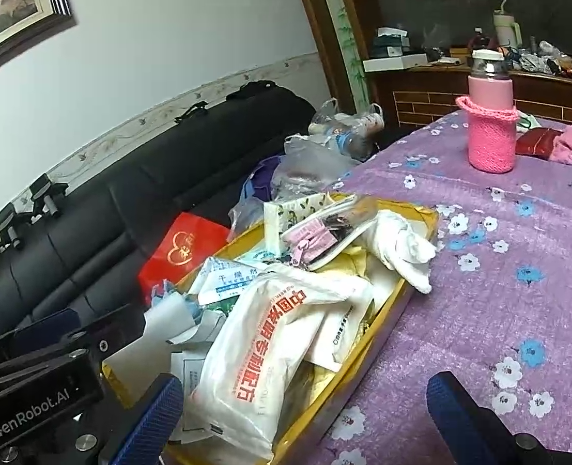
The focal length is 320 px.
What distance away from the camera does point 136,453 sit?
0.200 ft

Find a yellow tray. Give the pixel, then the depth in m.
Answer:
(354, 371), 0.158 m

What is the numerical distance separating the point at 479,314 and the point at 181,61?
4.740 feet

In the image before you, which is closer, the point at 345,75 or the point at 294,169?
the point at 294,169

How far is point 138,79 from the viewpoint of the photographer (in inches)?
43.95

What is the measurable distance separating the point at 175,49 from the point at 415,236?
1401 mm

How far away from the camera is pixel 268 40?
1449 mm

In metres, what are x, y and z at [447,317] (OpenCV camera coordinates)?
(0.122, 0.061, 0.212)

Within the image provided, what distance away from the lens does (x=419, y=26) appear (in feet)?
3.813

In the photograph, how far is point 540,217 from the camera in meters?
0.267

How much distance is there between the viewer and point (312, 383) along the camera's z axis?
0.164m

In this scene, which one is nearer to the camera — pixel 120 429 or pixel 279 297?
pixel 120 429

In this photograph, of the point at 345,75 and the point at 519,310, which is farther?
the point at 345,75

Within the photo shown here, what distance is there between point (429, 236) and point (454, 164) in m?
0.252

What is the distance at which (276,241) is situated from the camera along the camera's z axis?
0.979 feet

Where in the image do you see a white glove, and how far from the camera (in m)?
[403, 247], 0.203 m

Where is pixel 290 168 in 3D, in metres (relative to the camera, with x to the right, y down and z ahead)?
(0.014, -0.217, 1.064)

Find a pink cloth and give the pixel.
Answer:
(568,142)

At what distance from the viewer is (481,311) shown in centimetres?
20.5

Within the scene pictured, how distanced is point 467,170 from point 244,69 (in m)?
1.335

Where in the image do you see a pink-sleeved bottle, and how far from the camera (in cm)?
(490,128), 34.9 cm
